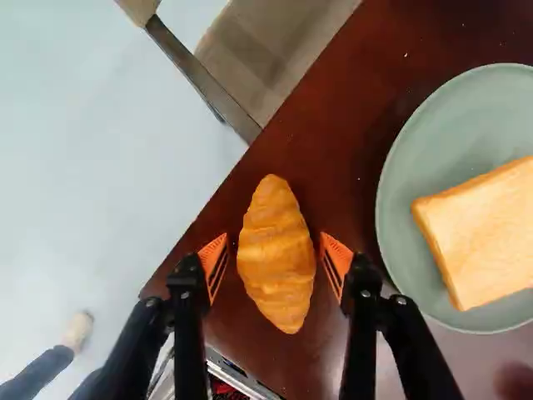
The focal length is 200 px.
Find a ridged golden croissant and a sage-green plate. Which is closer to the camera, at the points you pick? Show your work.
Ridged golden croissant: at (276, 266), depth ≈ 15.4 cm
Sage-green plate: at (472, 127), depth ≈ 18.3 cm
Depths: 15.4 < 18.3
Closer to the camera: ridged golden croissant
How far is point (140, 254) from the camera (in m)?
0.938
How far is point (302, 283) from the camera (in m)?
0.162
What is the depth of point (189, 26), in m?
0.820
